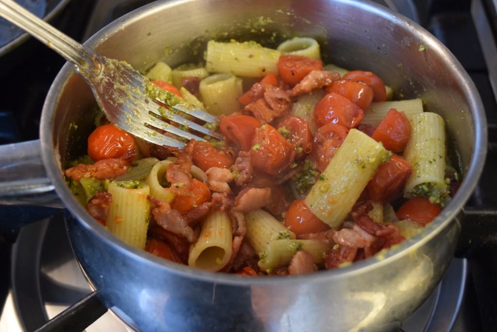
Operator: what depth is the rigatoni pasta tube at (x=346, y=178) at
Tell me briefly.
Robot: Looks like 31.7 cm.
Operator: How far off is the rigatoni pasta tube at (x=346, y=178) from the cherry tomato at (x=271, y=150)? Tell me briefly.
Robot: Roughly 3.9 cm in a straight line.
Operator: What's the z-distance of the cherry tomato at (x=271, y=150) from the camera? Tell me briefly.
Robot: 33.7 cm.
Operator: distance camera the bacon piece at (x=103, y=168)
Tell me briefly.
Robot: Depth: 32.8 cm.
